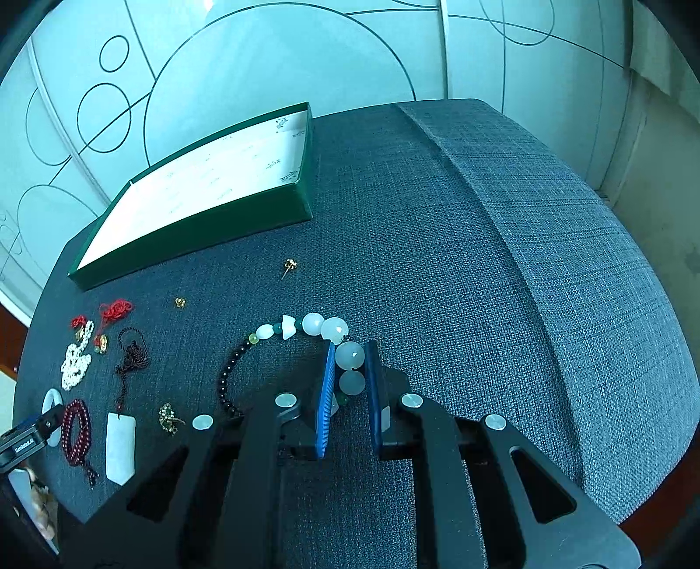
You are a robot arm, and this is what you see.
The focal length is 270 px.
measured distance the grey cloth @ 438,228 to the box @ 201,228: 17 centimeters.
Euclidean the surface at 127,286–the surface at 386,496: 28 centimeters.
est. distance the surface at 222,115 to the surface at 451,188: 38 centimeters.
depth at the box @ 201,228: 18 centimeters.
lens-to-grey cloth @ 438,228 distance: 17 centimeters.
